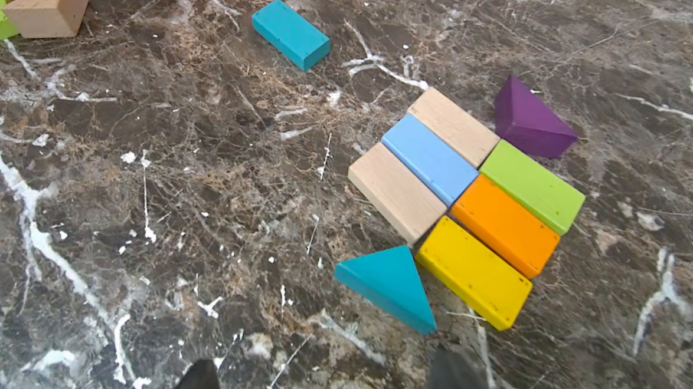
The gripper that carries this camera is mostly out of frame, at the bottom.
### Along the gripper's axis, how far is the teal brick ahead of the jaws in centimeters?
About 24.9 centimetres.

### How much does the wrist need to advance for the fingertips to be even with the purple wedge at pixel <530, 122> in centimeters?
About 17.7 centimetres.

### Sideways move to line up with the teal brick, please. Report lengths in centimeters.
Left: 3.0 centimetres.

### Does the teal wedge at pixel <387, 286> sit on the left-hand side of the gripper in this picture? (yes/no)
No.

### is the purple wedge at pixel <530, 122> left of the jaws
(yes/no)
No.

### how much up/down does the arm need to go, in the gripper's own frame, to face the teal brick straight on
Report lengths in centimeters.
Up: 2.4 centimetres.

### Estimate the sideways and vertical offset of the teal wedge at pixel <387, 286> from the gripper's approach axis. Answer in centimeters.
Right: 3.0 centimetres, down: 6.3 centimetres.

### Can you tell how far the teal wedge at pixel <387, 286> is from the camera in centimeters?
About 20.6 centimetres.

